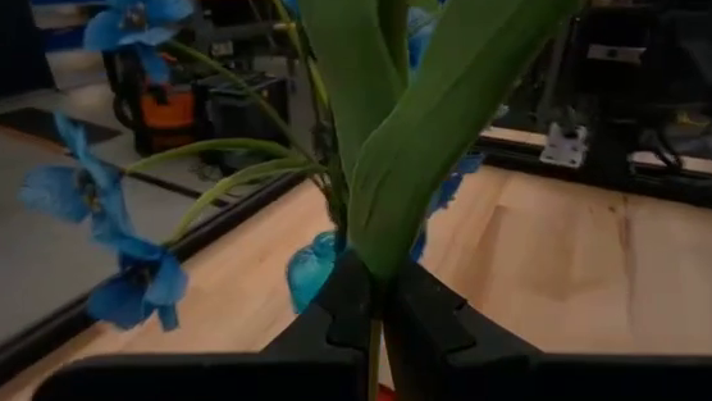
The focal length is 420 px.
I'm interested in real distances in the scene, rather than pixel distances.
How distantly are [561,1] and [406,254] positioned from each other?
57mm

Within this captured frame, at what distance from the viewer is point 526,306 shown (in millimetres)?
369

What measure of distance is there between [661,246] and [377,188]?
489mm

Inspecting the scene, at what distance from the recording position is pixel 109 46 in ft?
0.424

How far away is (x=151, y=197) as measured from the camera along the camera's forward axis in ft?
7.322

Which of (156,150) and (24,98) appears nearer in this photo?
(156,150)

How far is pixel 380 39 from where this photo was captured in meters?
0.097

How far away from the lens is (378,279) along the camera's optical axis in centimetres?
9.2

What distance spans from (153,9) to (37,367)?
31.3 centimetres

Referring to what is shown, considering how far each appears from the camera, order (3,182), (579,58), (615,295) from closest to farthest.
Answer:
(579,58), (615,295), (3,182)

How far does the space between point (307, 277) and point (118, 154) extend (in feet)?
9.737

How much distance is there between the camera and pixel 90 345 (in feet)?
1.069

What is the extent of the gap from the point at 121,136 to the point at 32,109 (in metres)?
1.381

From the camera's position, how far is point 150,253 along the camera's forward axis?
98 millimetres

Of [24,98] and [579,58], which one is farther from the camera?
[24,98]

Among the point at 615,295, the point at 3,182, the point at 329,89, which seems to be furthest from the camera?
the point at 3,182

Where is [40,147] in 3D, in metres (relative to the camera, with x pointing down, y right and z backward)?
(-0.381, -2.288, -2.899)

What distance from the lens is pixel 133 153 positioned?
2771 millimetres

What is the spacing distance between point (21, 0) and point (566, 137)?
4.614 m

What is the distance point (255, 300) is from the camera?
1.227 feet

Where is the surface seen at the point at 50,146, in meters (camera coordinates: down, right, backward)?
(-0.390, -2.214, -2.903)

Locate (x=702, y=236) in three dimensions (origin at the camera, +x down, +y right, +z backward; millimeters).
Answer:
(40, 386, -471)
